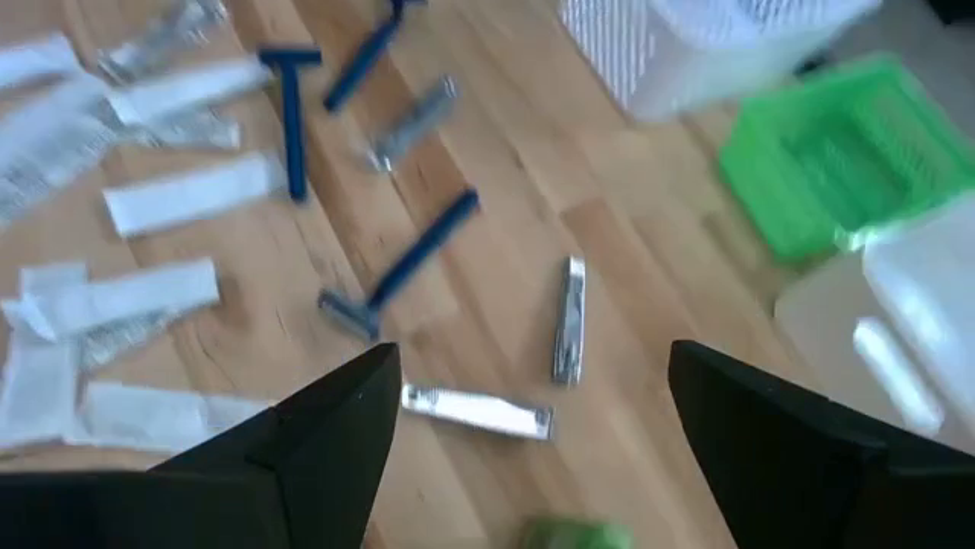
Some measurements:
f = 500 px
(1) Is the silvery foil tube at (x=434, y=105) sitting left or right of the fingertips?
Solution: Left.
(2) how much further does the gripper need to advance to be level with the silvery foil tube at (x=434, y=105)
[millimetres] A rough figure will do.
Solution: 247 mm.
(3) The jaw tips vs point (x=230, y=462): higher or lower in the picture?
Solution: Higher.
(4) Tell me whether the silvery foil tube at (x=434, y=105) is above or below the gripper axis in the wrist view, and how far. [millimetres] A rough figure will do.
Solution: Up 46 mm.
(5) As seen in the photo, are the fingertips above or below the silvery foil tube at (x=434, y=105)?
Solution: Below.
